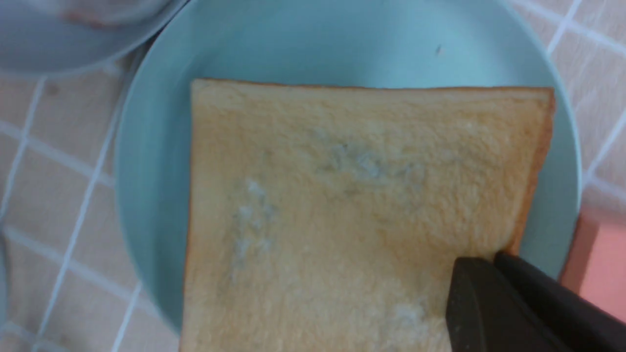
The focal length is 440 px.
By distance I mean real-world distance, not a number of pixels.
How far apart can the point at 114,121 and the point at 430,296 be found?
16.4 cm

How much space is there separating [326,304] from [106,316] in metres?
0.150

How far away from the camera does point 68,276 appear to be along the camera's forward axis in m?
0.222

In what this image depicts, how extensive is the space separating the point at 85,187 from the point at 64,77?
0.172ft

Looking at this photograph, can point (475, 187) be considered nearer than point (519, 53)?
Yes

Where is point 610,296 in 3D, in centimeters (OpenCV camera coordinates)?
(10.5, 4.1, 15.7)

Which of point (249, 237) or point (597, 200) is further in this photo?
point (597, 200)

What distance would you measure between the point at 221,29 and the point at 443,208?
12.3cm

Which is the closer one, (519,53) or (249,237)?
(249,237)

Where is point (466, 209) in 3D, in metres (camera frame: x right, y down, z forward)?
(0.038, 0.007, 0.111)

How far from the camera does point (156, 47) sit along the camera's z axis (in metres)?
0.178

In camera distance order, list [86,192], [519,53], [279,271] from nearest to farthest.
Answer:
[279,271] < [519,53] < [86,192]

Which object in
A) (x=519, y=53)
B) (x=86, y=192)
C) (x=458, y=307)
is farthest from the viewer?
(x=86, y=192)

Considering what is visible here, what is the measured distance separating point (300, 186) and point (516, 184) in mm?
55

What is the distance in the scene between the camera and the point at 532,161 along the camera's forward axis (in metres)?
0.106

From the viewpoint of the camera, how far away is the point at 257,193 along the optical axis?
127 mm

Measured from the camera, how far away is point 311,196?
0.404 ft

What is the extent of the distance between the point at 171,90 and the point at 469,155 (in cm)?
13.3

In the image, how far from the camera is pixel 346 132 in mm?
119

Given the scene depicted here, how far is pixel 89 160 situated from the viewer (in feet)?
0.693

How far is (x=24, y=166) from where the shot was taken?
216 millimetres

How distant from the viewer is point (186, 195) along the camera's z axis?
20.5cm

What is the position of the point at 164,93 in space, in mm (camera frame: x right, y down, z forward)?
(-65, -38, 190)
